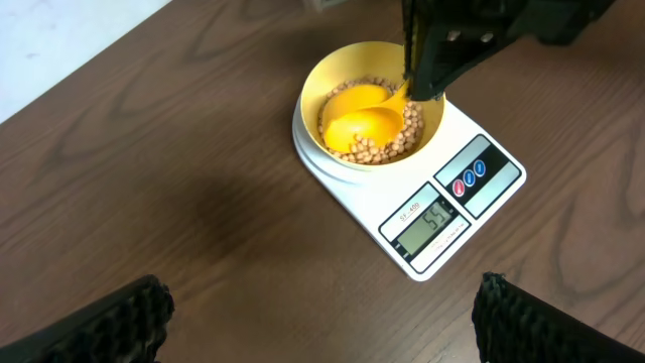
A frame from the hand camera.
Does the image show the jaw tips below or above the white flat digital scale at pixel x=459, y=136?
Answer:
below
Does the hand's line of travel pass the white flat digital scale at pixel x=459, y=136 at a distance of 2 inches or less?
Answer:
nope
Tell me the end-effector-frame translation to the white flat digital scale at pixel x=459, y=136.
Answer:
5.2 inches to the right; 1.1 inches down; 9.3 inches forward
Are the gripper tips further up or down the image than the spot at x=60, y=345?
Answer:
up
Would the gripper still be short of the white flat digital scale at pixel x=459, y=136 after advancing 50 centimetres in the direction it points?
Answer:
nope
